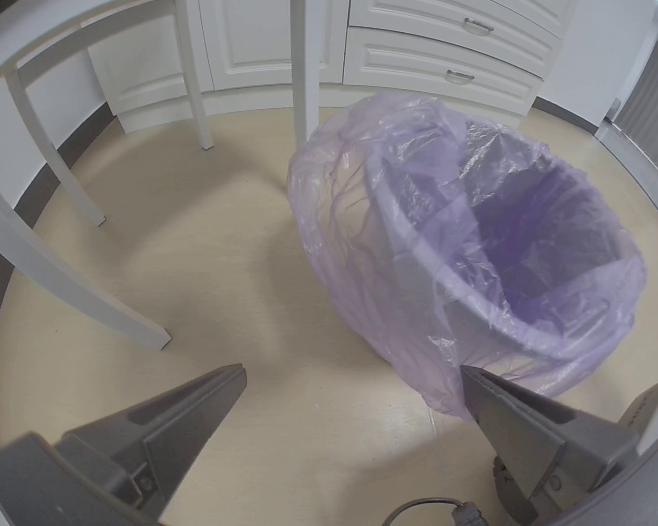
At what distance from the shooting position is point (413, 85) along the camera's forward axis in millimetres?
618

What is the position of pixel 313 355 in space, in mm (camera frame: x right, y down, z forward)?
(-21, 122, 297)

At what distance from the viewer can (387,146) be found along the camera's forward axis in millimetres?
126

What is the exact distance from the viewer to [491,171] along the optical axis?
0.186 m

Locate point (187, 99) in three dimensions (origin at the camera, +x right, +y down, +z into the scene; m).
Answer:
(-0.467, -0.521, 0.586)

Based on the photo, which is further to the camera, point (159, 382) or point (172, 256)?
point (172, 256)

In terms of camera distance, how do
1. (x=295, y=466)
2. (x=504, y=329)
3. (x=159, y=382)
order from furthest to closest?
(x=159, y=382) → (x=295, y=466) → (x=504, y=329)

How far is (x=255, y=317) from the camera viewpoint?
1.054ft

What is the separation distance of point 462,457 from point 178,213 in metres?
0.627

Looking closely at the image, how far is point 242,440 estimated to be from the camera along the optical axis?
0.235 metres

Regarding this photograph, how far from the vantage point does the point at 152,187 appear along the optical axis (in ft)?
1.523

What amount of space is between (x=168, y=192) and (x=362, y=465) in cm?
61.1

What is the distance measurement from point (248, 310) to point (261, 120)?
59.1 centimetres

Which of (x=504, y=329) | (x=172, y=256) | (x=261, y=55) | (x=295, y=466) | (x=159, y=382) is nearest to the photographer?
(x=504, y=329)

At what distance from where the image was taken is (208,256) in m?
0.372

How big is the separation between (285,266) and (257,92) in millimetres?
617

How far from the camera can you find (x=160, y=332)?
272 millimetres

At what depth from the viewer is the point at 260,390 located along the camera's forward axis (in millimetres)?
270

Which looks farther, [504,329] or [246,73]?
[246,73]

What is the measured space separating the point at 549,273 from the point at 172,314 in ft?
1.595

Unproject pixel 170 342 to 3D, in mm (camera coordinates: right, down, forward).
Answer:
(-232, 116, 294)

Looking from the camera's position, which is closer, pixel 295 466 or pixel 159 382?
pixel 295 466

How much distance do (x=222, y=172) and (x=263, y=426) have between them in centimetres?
50.1
